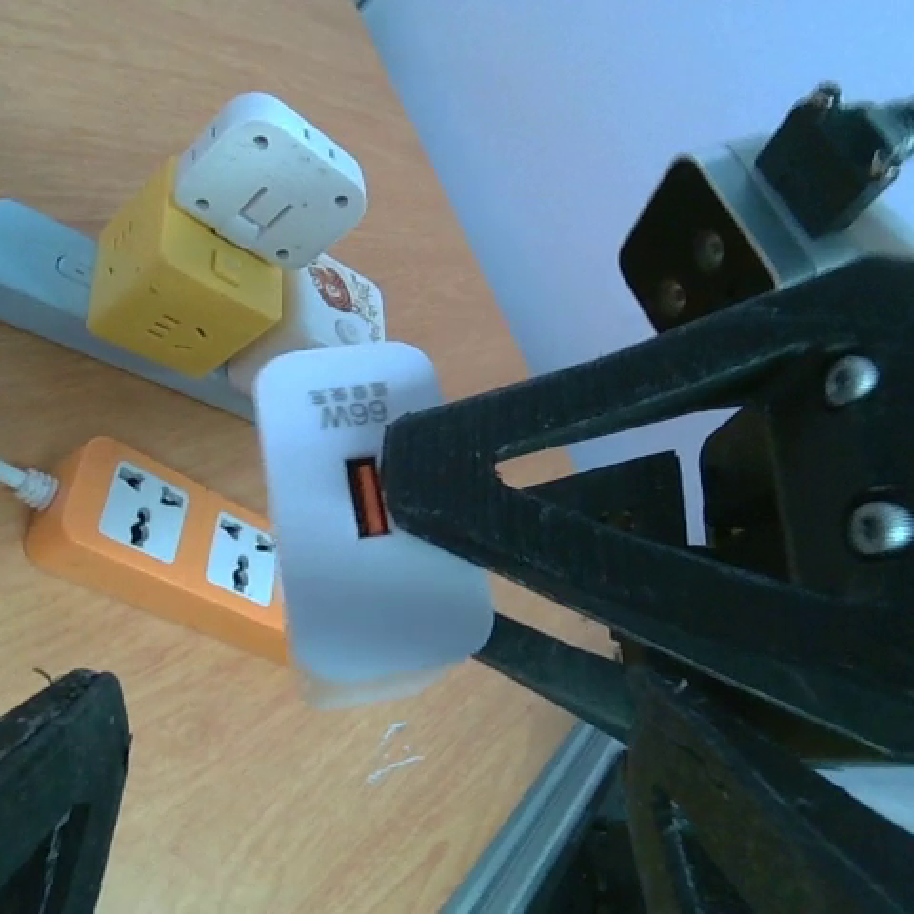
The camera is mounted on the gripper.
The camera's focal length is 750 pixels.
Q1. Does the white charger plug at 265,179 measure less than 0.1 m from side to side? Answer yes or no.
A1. yes

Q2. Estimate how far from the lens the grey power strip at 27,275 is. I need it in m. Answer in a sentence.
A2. The depth is 0.302 m.

